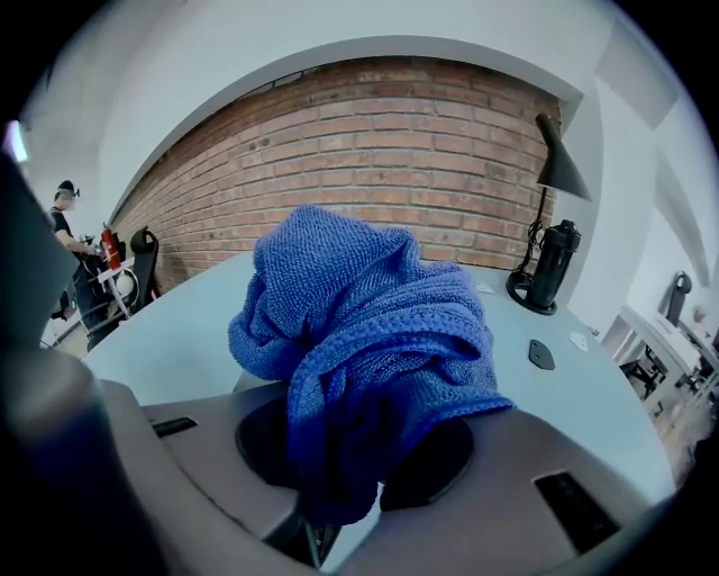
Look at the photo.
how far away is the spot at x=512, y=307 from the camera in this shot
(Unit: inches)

12.5

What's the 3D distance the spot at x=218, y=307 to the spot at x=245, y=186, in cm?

56.6

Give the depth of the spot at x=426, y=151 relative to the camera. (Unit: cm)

41.4

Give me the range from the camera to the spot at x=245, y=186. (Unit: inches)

23.0

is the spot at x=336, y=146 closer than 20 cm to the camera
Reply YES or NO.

NO.

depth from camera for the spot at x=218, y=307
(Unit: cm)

33.3

